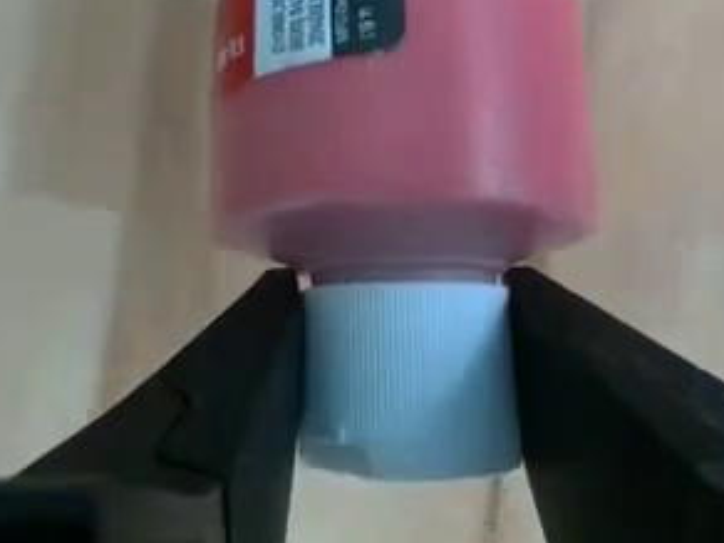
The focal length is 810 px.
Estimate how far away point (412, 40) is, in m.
0.089
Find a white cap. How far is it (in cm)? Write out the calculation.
Location: (402, 373)
Opposite edges: (404, 282), (411, 480)
Size in pixels = sqrt((411 - 404)^2 + (480 - 282)^2) = 198 px
Physical size ≈ 2.2 cm
Depth = focal length * physical size / size in pixels = 810 * 2.2 / 198 = 9.0 cm
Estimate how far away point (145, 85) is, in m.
0.169
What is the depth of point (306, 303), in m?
0.099
